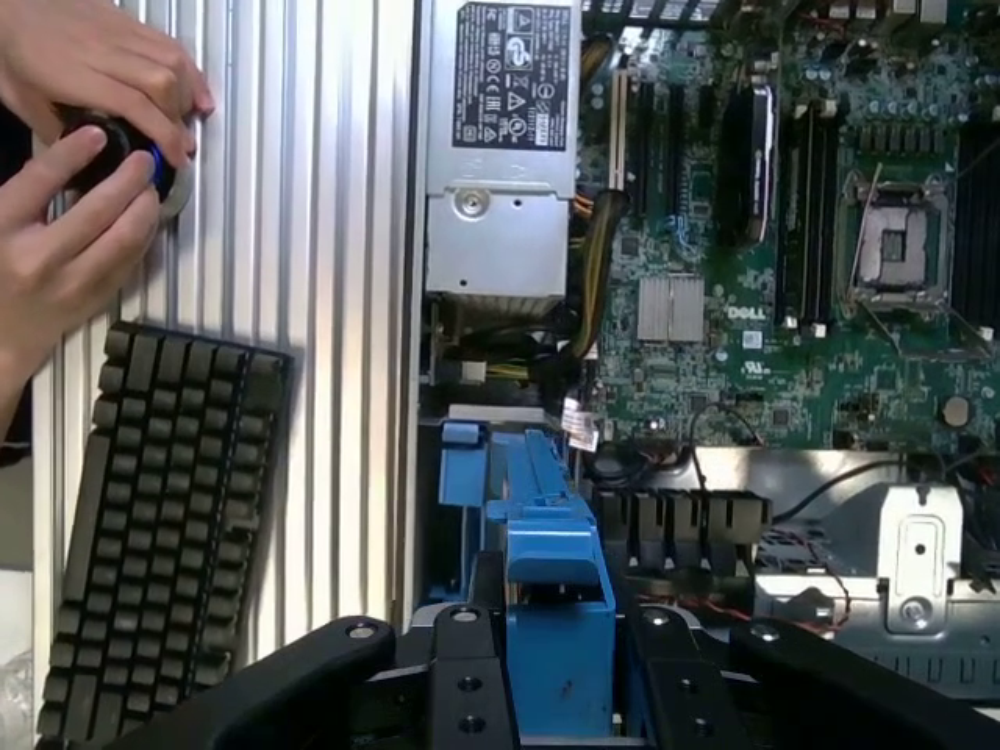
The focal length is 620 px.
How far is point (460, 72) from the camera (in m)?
0.271
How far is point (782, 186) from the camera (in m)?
0.421
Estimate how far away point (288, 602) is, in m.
0.451
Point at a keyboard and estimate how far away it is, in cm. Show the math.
Location: (157, 502)
Edge pixels: (72, 532), (249, 565)
Apparent span = √((249 − 72)² + (565 − 532)²) = 180 px
Actual span ≈ 12.0 cm
Depth = focal length × actual span / apparent span = 620 × 12.0 / 180 = 41.3 cm
